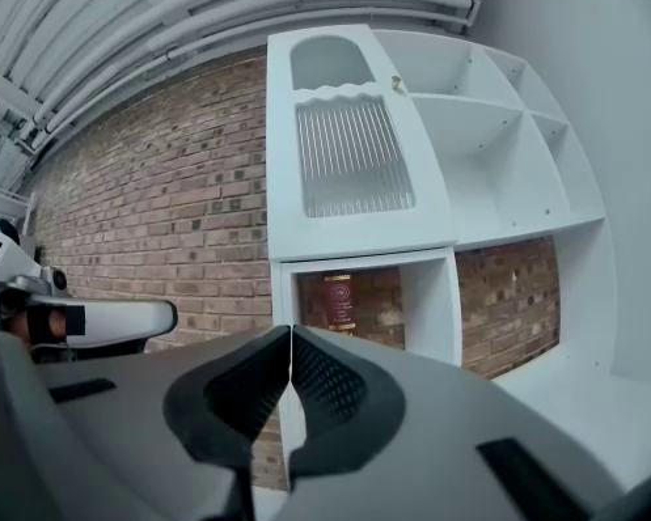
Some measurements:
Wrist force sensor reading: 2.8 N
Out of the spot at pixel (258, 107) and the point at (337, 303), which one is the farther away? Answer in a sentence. Measured from the camera, the farther of the spot at pixel (258, 107) and the point at (337, 303) is the spot at pixel (258, 107).
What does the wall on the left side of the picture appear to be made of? It appears to be made of brick.
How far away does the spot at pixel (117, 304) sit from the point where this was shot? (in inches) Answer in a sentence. The camera sees the spot at pixel (117, 304) at a depth of 3.4 in.
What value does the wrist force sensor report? The wrist force sensor reports 2.8 N.
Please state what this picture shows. The picture shows a robot gripper in front of a white shelving cabinet that stands near a brick-patterned wall.
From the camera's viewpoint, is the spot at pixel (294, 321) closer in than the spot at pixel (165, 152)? yes
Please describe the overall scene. A wide-angle view shows a white cabinet with open compartments and a door with a ribbed panel, beside a brick-patterned wall. A dark red item with a gold-coloured top stands in one of the lower compartments. Grey gripper jaws with black textured tips occupy the foreground, and white pipes run along the ceiling.
